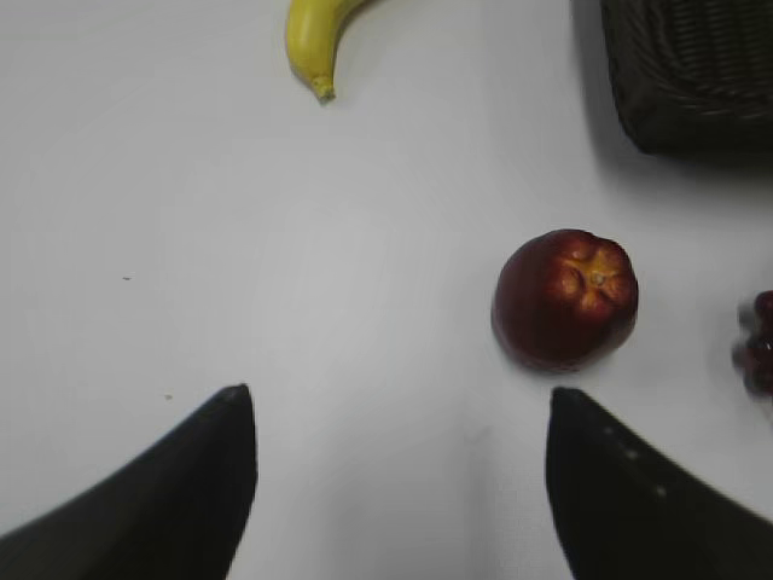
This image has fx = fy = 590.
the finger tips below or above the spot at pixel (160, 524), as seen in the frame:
Above.
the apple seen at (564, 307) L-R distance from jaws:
Right: 8.0 centimeters.
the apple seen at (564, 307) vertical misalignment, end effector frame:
Down: 4.2 centimeters.
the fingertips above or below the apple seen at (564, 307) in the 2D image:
Below.
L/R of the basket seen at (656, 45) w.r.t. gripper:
Right.
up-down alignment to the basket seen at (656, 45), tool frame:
Up: 7.4 centimeters.
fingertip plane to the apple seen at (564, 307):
15.9 centimeters.
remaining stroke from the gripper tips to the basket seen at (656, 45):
21.1 centimeters.
